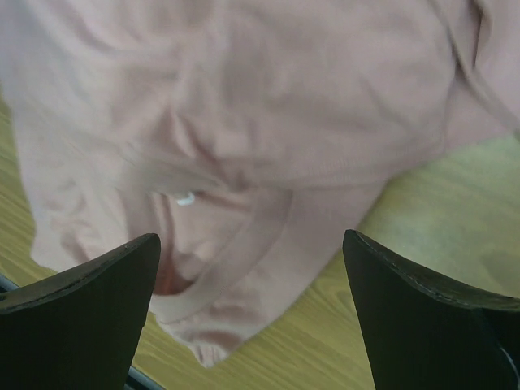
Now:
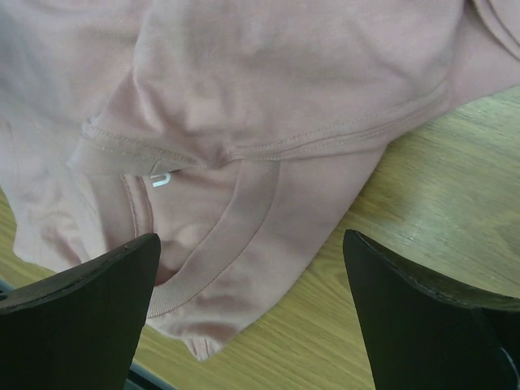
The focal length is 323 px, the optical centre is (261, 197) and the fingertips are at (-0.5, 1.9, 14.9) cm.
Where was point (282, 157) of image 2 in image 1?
[296, 186]
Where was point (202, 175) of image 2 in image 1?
[223, 197]
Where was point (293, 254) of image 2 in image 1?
[299, 271]
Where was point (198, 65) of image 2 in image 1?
[231, 104]
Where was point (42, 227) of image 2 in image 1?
[62, 234]
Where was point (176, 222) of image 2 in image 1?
[196, 238]
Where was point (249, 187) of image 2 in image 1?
[265, 210]
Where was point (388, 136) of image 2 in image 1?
[389, 172]
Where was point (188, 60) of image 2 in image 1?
[222, 99]
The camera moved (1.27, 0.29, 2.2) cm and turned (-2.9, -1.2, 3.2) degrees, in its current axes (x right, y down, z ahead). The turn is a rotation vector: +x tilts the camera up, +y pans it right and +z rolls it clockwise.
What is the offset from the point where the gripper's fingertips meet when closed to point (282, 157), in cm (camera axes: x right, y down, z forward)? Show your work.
Match in image 1: (296, 186)
Lens distortion: small
Corrected for the turn = (296, 186) rotated by (2.9, 1.2, -3.2) degrees = (302, 167)
Disparity in x = 302 - 282 = 20 px
Pixels from centre = 302 - 261 = 41 px
Depth = (focal length * move right - pixels from centre * move ahead) / disparity = (323 * 1.27 - 41 * 2.2) / 20 = (410.21 - 90.2) / 20 = 320.01 / 20 = 16.0 cm
Right of the camera = (x - centre x) * depth / focal length = (282 - 261) * 16.0 / 323 = 1.0 cm
Down from the camera = (y - centre y) * depth / focal length = (157 - 197) * 16.0 / 323 = -2.0 cm
From the fingertips = (right, down, depth) - fingertips = (1.0, -2.0, 16.0) - (-0.5, 1.9, 14.9) = (1.5, -3.9, 1.1) cm
If I closed now, would that point be between the fingertips? no
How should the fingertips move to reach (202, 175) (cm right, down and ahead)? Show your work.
Match in image 1: (223, 197)
Lens distortion: small
Corrected for the turn = (223, 197) rotated by (2.9, 1.2, -3.2) degrees = (229, 183)
Disparity in x = 229 - 202 = 27 px
Pixels from centre = 229 - 261 = -32 px
Depth = (focal length * move right - pixels from centre * move ahead) / disparity = (323 * 1.27 - (-32) * 2.2) / 27 = (410.21 - (-70.4)) / 27 = 480.61 / 27 = 17.8 cm
Right of the camera = (x - centre x) * depth / focal length = (202 - 261) * 17.8 / 323 = -3.3 cm
Down from the camera = (y - centre y) * depth / focal length = (175 - 197) * 17.8 / 323 = -1.2 cm
From the fingertips = (right, down, depth) - fingertips = (-3.3, -1.2, 17.8) - (-0.5, 1.9, 14.9) = (-2.8, -3.1, 2.9) cm
If I closed now, would that point be between the fingertips? no
